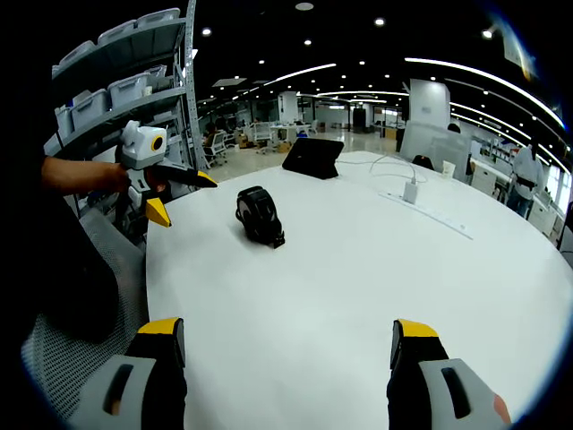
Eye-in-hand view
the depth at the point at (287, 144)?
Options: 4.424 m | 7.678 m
4.424 m
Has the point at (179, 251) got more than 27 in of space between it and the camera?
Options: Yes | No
No
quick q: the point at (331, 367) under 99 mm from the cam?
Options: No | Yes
No
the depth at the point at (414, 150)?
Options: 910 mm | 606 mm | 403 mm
910 mm
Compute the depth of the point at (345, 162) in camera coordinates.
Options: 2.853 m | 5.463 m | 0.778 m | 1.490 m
0.778 m
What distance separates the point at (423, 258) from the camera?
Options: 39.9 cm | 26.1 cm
26.1 cm
